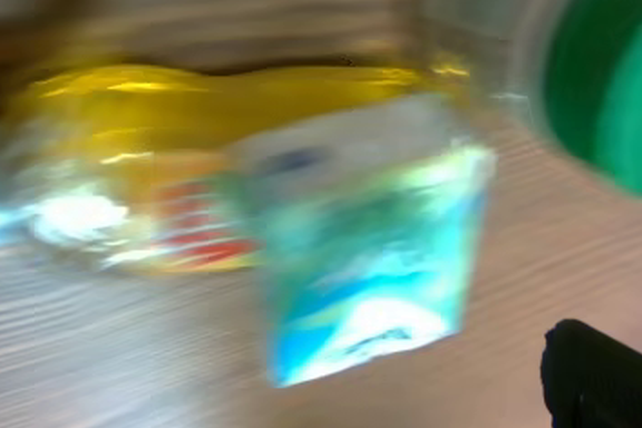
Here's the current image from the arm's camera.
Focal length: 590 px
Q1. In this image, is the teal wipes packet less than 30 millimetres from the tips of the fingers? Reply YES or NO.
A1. NO

